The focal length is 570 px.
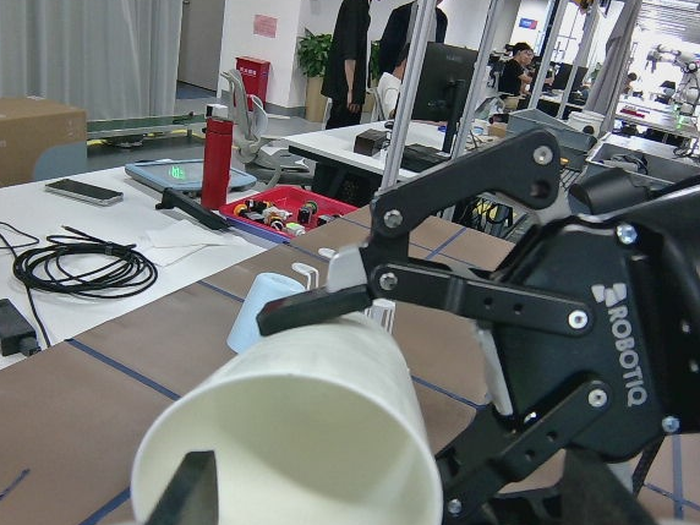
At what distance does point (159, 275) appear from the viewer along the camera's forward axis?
105.3 centimetres

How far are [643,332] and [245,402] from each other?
127mm

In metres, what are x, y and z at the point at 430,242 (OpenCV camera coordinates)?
(0.179, -0.044, 1.267)

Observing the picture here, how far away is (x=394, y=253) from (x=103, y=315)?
0.824 meters

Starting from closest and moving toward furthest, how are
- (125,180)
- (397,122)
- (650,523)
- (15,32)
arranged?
(650,523), (397,122), (125,180), (15,32)

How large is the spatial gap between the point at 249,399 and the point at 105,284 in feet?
2.910

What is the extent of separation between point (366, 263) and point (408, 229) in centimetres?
1.8

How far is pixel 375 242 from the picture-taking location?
0.190 meters

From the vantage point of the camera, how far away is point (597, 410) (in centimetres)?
18.5

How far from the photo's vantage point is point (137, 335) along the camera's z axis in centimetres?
74.1

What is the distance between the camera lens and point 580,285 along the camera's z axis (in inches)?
7.15

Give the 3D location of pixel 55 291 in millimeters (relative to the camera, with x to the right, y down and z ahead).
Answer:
(-483, 48, 933)

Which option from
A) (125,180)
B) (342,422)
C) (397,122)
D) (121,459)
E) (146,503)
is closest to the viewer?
(146,503)

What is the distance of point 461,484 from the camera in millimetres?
199

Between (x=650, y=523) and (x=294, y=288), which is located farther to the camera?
(x=294, y=288)

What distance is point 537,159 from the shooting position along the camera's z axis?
0.182 m

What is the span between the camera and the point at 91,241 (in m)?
1.089

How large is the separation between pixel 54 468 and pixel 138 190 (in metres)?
1.007

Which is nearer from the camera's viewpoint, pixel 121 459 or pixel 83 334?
pixel 121 459

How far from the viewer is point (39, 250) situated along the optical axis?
102.6 cm

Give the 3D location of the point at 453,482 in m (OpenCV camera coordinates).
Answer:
(0.036, 0.078, 0.201)

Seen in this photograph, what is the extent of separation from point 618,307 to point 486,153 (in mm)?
65

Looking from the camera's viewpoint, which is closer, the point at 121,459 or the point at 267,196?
the point at 121,459
